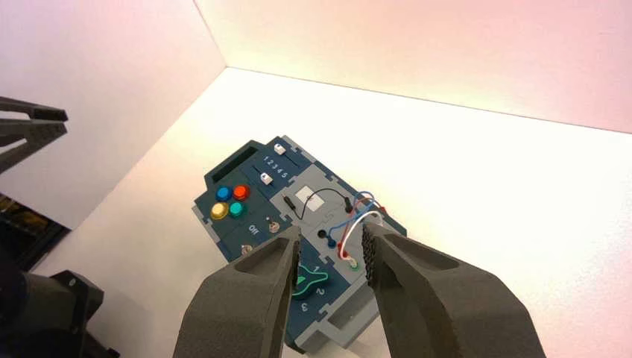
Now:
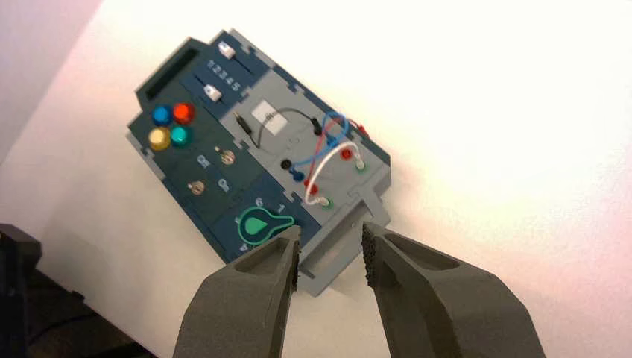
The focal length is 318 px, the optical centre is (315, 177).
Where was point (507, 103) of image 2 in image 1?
[502, 197]
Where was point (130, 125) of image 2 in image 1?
[196, 200]
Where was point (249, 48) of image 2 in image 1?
[296, 149]
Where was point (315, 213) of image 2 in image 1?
[345, 273]
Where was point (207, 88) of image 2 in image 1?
[262, 174]
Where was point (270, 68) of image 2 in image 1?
[312, 163]
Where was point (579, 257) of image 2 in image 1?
[584, 330]
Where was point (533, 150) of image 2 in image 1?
[528, 234]
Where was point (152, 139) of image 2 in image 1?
[213, 211]
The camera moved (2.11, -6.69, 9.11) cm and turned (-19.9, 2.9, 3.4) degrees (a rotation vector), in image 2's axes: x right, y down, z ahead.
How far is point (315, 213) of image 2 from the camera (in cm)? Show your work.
Same point in image 1: (345, 273)
Lens distortion: small
Without the rotation = (345, 273) rotated by (19.9, -2.9, -3.4) degrees = (330, 158)
Parallax in y = 158 - 213 = -55 px
Pixels from centre = 158 - 177 = -19 px
Depth = (focal length * move down - pixels from centre * move ahead) / parallax = (318 * (-6.69) - (-19) * 9.11) / (-55) = (-2127.42 - (-173.09)) / (-55) = -1954.33 / (-55) = 35.5 cm
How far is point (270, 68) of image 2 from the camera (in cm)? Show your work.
Same point in image 1: (312, 163)
Lens distortion: small
Without the rotation = (312, 163) rotated by (19.9, -2.9, -3.4) degrees = (290, 46)
Parallax in y = 46 - 68 = -22 px
Pixels from centre = 46 - 177 = -131 px
Depth = (focal length * move down - pixels from centre * move ahead) / parallax = (318 * (-6.69) - (-131) * 9.11) / (-22) = (-2127.42 - (-1193.41)) / (-22) = -934.01 / (-22) = 42.5 cm
